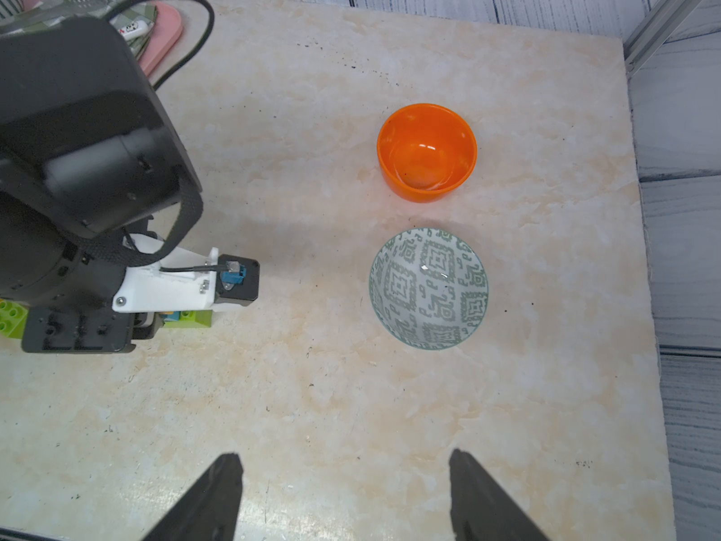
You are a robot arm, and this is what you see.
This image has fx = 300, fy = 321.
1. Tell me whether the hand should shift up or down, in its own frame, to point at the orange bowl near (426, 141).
Shift up.
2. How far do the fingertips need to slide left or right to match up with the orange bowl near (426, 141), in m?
0.09 m to the right.
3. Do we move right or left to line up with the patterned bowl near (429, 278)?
Right, as far as I can tell.
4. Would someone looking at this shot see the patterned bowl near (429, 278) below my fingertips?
No.
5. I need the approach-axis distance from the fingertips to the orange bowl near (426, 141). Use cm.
Roughly 33 cm ahead of the tips.
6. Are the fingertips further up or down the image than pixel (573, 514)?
In the image, the fingertips appear further up.
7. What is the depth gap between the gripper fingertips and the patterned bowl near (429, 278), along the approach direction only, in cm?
24 cm along the approach axis.
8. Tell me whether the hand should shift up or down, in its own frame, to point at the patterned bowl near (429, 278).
Go down.
